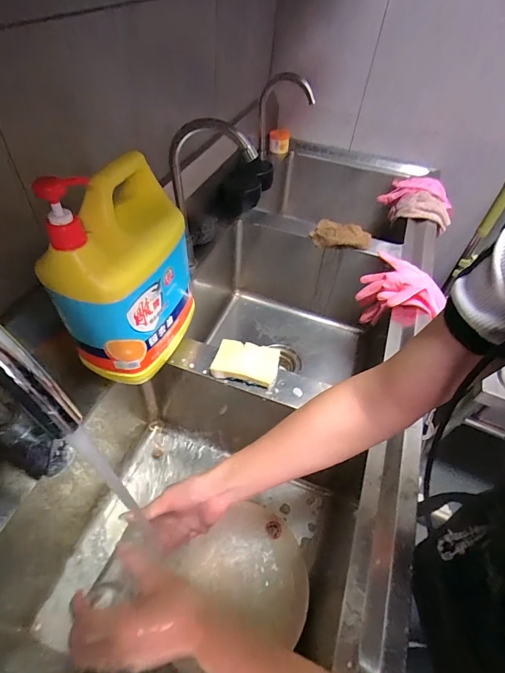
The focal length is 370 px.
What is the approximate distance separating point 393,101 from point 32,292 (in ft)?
3.788

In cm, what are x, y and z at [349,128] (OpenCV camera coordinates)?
(33.2, -70.9, 125.9)

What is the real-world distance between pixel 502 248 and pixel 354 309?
2.713ft

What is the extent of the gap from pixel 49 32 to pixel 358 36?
3.306ft

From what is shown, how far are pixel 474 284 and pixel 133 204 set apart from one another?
0.402m

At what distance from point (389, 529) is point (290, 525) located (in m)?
0.280

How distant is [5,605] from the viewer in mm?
514

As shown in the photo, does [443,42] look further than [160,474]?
Yes

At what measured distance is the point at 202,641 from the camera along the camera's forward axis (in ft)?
1.087

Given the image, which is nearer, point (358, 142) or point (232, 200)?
point (232, 200)

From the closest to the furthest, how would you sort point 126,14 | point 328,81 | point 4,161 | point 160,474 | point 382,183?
point 4,161, point 126,14, point 160,474, point 328,81, point 382,183

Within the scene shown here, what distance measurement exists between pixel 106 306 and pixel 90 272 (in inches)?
1.78

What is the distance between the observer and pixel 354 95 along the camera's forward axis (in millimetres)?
1217

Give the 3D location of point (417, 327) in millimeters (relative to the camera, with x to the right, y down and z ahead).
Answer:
(335, -19, 749)

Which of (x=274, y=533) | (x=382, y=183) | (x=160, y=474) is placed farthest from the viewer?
(x=382, y=183)

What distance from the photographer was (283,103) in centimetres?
116.0

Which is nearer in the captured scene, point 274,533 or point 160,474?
point 274,533

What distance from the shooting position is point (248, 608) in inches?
22.83

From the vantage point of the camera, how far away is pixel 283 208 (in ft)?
4.568

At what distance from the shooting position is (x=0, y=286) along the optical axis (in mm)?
470

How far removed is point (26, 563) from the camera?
0.544 metres

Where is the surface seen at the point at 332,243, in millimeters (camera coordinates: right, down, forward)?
(190, -220, 875)

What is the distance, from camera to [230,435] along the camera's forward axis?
744 mm
